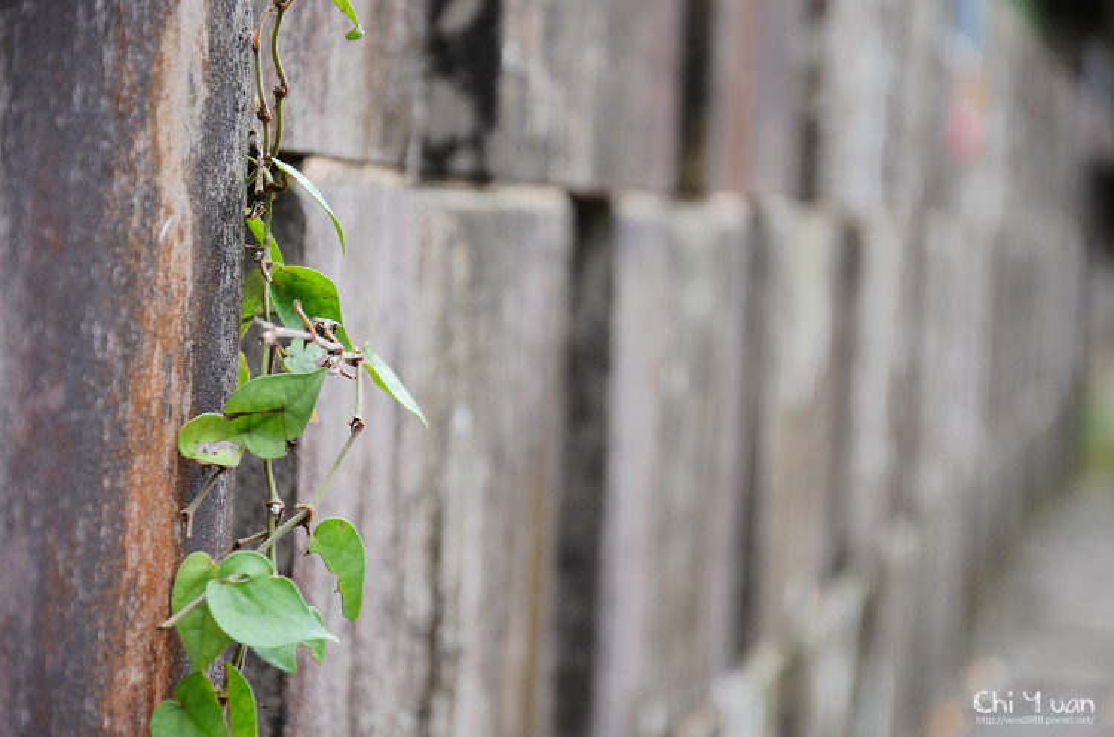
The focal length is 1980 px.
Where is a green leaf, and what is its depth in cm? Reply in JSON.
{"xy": [263, 612], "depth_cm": 63.2}
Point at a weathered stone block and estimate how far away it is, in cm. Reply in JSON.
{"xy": [796, 409], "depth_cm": 171.2}
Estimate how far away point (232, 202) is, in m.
0.67
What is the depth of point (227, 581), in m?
0.64
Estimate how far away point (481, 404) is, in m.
0.96
